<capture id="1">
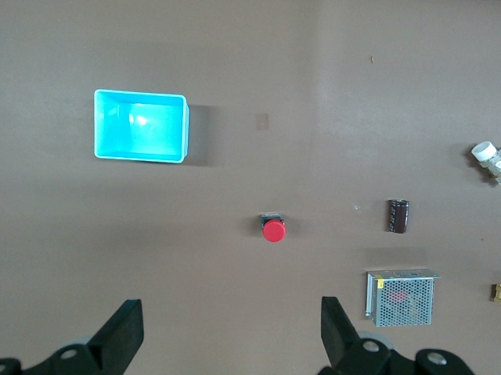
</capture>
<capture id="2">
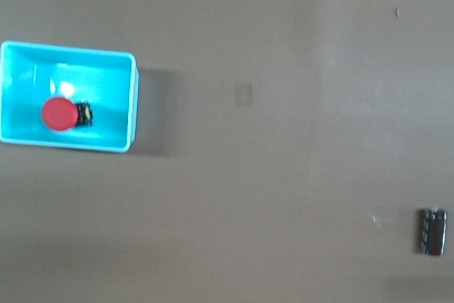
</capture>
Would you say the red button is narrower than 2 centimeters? No
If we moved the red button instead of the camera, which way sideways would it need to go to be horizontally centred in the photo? Right
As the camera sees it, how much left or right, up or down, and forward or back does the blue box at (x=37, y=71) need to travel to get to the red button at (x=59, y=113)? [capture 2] 5.7 centimeters to the right / 6.2 centimeters down / 6.7 centimeters back
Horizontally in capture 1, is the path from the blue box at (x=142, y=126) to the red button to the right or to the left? Right
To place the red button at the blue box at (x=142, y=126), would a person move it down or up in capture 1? Up
